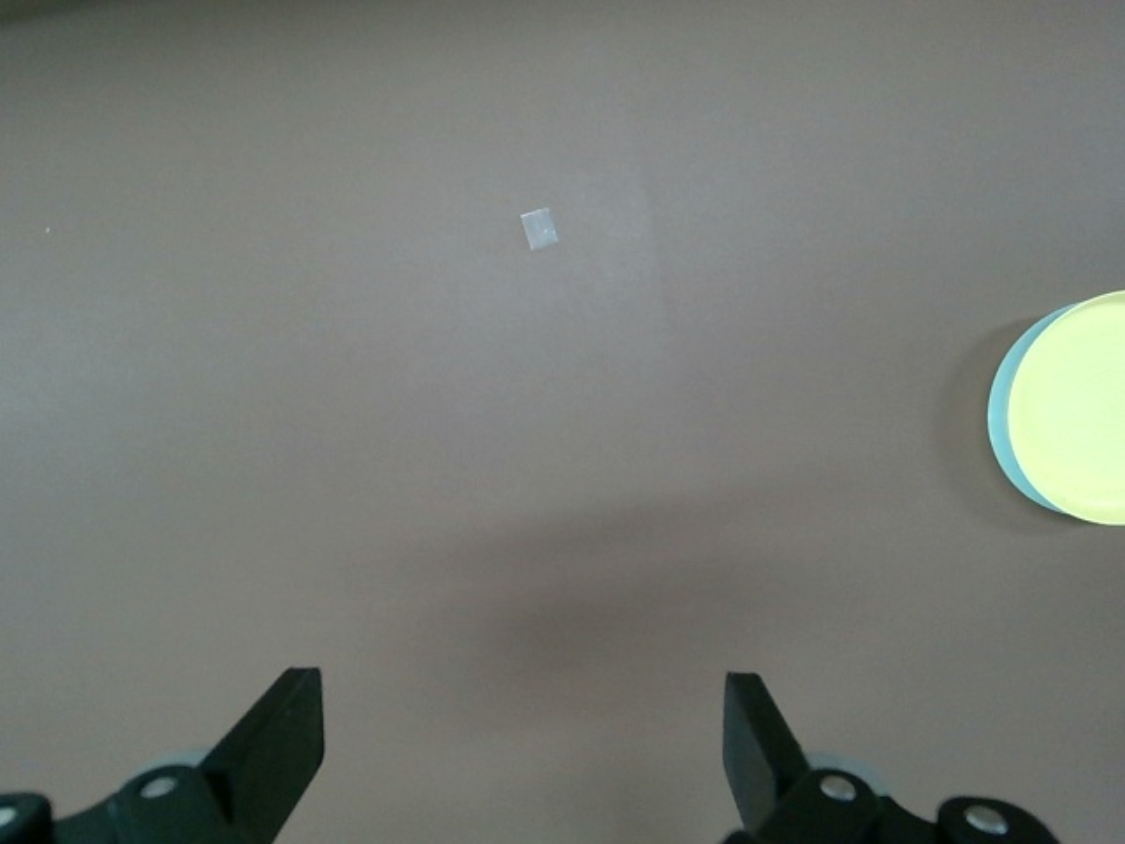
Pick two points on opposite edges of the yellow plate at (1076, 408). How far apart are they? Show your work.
Physical size ~ 16.2 cm
Edges: (1066, 313), (1066, 512)
Size in pixels = 512 - 313 = 199 px
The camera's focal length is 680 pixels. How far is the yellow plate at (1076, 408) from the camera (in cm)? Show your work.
Distance = focal length * physical size / size in pixels = 680 * 16.2 / 199 = 55.4 cm
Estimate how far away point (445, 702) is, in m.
0.609
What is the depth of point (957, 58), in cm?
53.0
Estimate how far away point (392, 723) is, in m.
0.614
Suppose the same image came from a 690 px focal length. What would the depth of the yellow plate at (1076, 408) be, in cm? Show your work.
Distance = focal length * physical size / size in pixels = 690 * 16.2 / 199 = 56.2 cm
